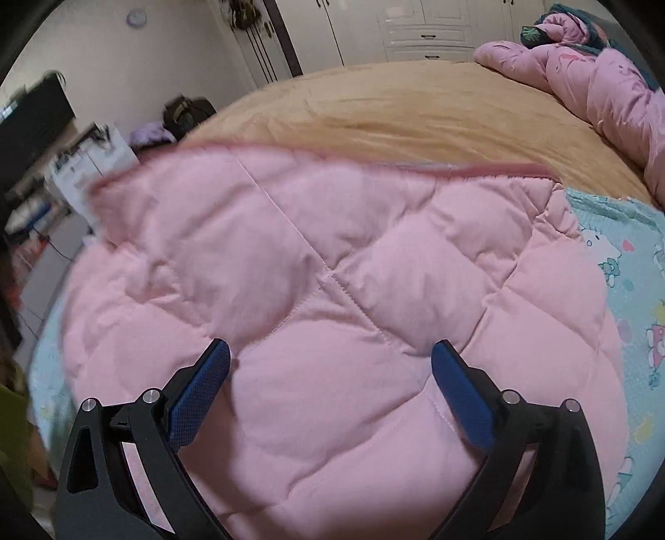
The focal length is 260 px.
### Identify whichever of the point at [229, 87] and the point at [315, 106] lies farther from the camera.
The point at [229, 87], by depth.

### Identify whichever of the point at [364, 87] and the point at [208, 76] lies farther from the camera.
The point at [208, 76], by depth.

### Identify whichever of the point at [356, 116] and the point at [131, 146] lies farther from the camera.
The point at [131, 146], by depth.

